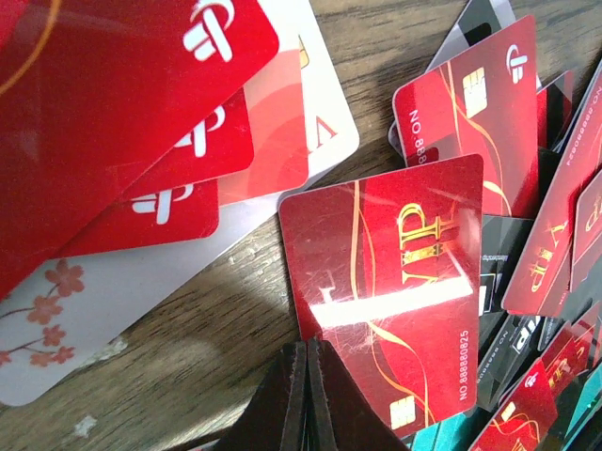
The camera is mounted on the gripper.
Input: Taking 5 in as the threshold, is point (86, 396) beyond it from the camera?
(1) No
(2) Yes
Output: (1) No
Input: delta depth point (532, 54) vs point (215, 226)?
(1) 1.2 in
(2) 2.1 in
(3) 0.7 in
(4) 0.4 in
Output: (1) 1.2 in
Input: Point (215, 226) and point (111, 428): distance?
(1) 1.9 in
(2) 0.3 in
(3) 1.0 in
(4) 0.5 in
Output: (1) 1.9 in
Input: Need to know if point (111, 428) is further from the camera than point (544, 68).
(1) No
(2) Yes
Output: (1) No
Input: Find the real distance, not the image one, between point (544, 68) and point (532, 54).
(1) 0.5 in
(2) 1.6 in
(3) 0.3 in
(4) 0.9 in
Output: (4) 0.9 in
